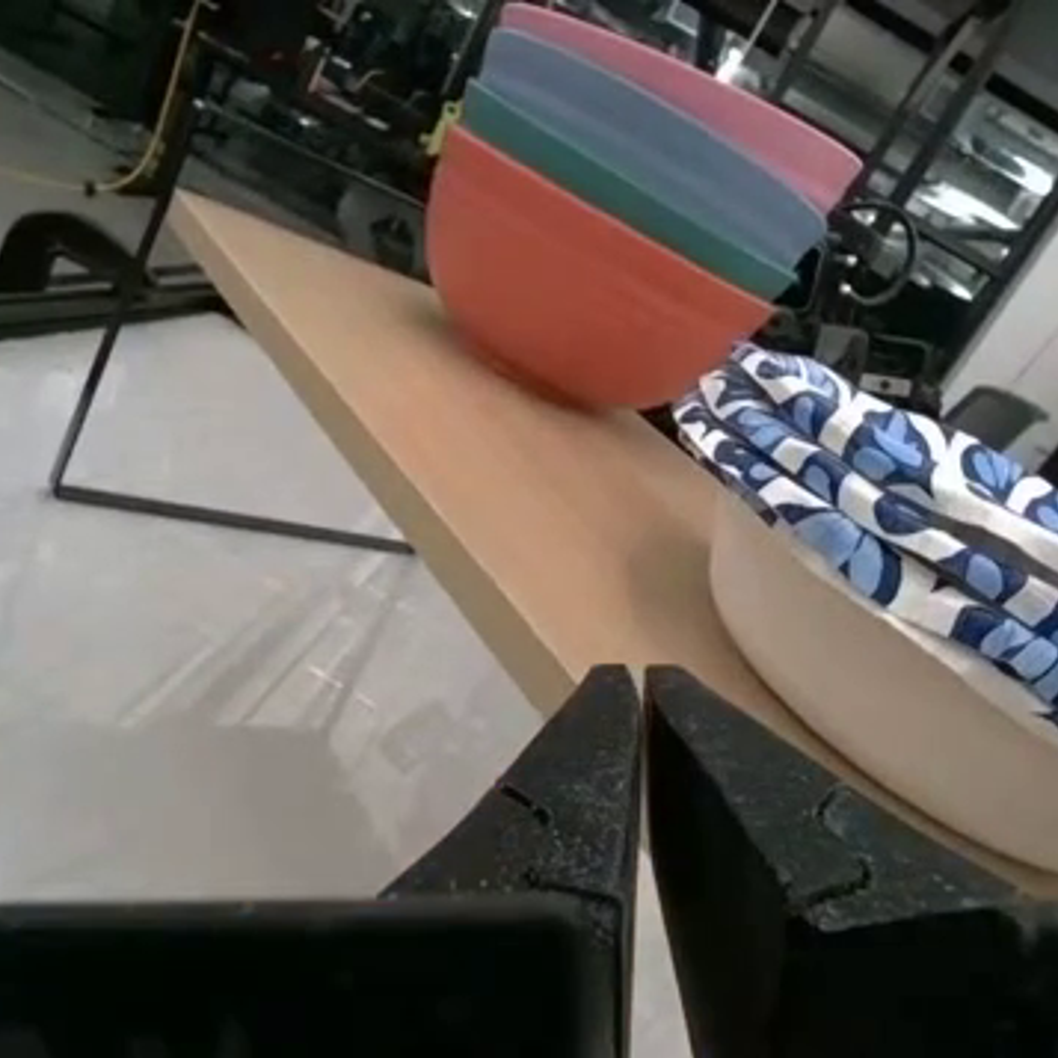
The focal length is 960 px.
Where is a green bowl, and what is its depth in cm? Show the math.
Position in the image: (499, 122)
Endpoints: (467, 103), (780, 291)
Size in pixels = √((780 - 467)² + (291 - 103)²) = 365 px
Actual size ≈ 12.9 cm
Depth = focal length × actual size / size in pixels = 960 × 12.9 / 365 = 33.9 cm
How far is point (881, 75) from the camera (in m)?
4.416
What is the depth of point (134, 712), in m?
0.349
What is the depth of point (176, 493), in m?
0.505
